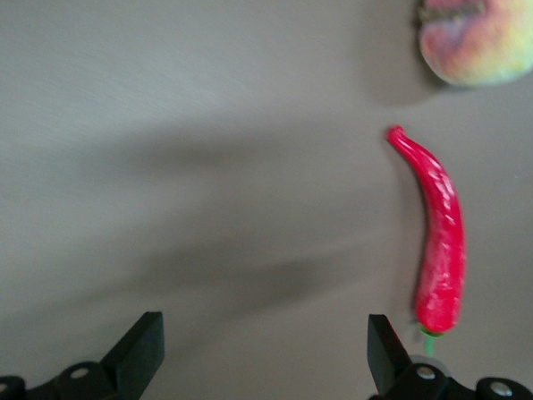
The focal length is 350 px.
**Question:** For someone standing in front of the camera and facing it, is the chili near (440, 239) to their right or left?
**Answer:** Left.

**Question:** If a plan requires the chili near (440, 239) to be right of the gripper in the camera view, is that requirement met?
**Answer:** Yes.

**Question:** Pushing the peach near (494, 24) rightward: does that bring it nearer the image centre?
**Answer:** No.

